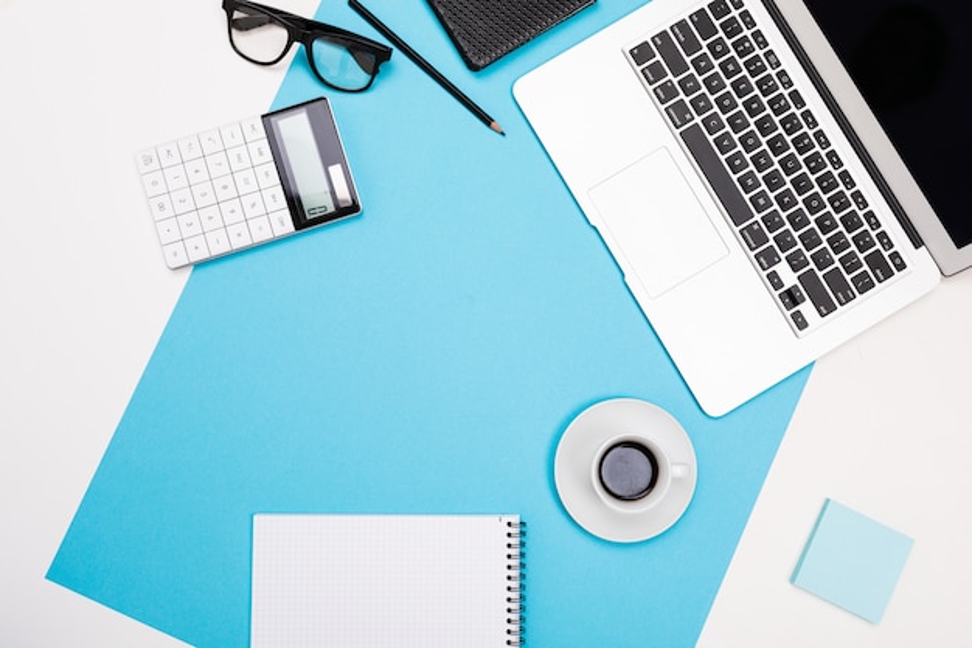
Quick check: width of the blue sticky note pad located at (853, 561)? A rough figure will do. Tell me briefly.
=> Around 80 mm, I'd say.
the white saucer, width
A rough figure will do. Tell me briefly.
=> roughly 118 mm
Let me know the depth of the laptop touchpad. A rough figure will do. Answer in a sentence.
=> That's 1123 mm.
What gripper opening do I need for the calculator? A rough figure will do. Tell me briefly.
=> Maybe 102 mm.
Set the gripper width for the laptop touchpad: how wide is it? A rough figure will do. Tell me briefly.
=> Around 104 mm across.
What would the calculator display screen located at (311, 163) measure tip to tip? A rough figure will do. Answer in a sentence.
=> I'd say 99 mm.
